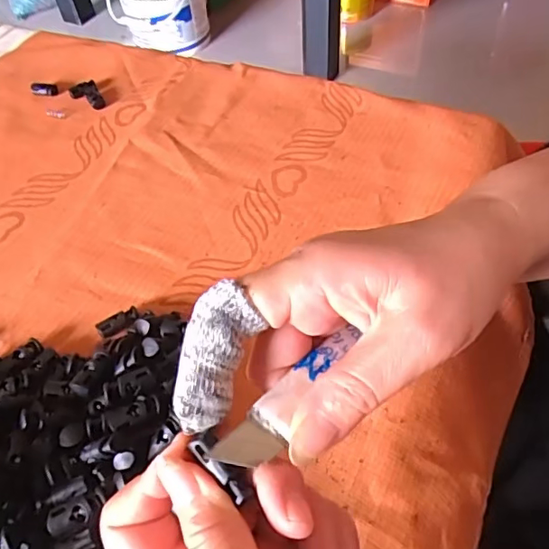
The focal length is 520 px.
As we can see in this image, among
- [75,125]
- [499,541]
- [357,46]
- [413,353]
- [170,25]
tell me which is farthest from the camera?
[357,46]

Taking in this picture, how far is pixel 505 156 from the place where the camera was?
15.87 inches

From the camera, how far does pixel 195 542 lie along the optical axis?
16.3cm

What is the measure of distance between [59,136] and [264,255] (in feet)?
0.80

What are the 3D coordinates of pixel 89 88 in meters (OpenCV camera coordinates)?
(-0.179, -0.180, 0.503)

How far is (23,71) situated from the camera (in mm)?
541

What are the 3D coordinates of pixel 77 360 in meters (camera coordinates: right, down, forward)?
(-0.116, 0.051, 0.305)

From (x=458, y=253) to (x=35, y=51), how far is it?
0.56 m

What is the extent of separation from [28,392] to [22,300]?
0.09m

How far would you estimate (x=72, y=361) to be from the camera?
1.000 feet

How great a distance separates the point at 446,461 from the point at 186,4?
1.41m

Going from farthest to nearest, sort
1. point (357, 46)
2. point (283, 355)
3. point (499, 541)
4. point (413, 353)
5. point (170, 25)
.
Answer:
point (357, 46) > point (170, 25) > point (499, 541) > point (283, 355) > point (413, 353)

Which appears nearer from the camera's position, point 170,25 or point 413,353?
point 413,353

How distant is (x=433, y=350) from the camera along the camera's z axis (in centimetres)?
16.9

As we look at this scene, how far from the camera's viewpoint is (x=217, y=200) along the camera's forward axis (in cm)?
40.8

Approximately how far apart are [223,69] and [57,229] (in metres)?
0.24

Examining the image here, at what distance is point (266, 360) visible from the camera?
19.5 centimetres

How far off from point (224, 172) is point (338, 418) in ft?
0.97

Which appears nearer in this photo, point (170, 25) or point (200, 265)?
point (200, 265)

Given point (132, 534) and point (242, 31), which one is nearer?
point (132, 534)

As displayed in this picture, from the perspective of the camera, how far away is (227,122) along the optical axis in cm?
47.1

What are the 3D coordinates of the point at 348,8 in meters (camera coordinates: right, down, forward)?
(0.219, -0.791, 1.541)

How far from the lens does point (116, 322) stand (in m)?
0.33
